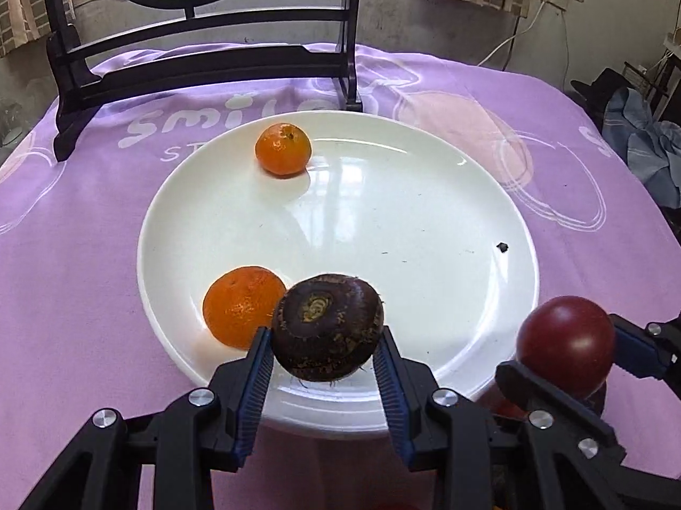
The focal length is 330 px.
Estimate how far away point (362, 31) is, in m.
0.802
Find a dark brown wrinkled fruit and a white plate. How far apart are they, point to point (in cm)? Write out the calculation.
Dark brown wrinkled fruit: pixel (326, 325), depth ≈ 10.3 cm
White plate: pixel (433, 234), depth ≈ 22.5 cm
Difference across the image ≈ 8.7 cm
Depth difference = 22.5 - 10.3 = 12.2 cm
Straight-line distance = sqrt(difference across the image^2 + depth difference^2) = sqrt(8.7^2 + 12.2^2) = 15.0 cm
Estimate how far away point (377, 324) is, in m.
0.106
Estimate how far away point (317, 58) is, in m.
0.313
